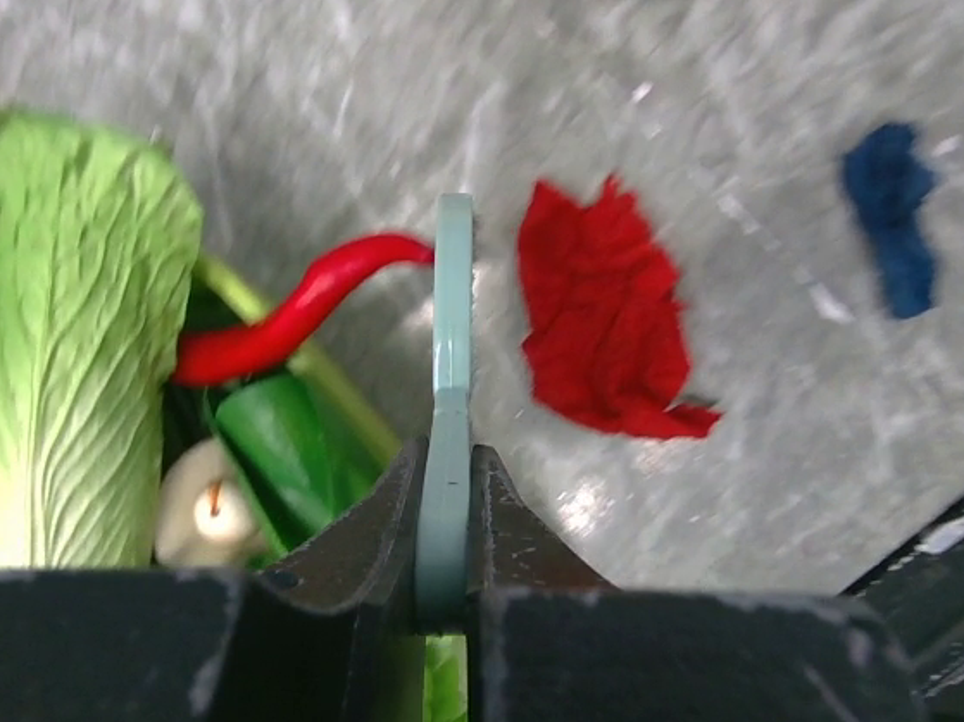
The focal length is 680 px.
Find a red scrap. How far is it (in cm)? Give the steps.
Pixel: (607, 355)
Edges: (567, 195), (634, 435)
Apparent size = √((634 − 567)² + (435 − 195)²) = 249 px
Real size ≈ 12.4 cm
Distance = focal length × real size ÷ apparent size = 680 × 12.4 ÷ 249 = 33.9 cm
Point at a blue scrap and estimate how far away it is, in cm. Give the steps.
Pixel: (887, 183)
Edges: (872, 132), (933, 304)
Apparent size = √((933 − 872)² + (304 − 132)²) = 182 px
Real size ≈ 8.5 cm
Distance = focal length × real size ÷ apparent size = 680 × 8.5 ÷ 182 = 31.8 cm
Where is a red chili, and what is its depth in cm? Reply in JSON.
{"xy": [219, 355], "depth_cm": 27.8}
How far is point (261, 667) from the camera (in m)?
0.04
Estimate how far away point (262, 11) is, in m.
0.35
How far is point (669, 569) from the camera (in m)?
0.36
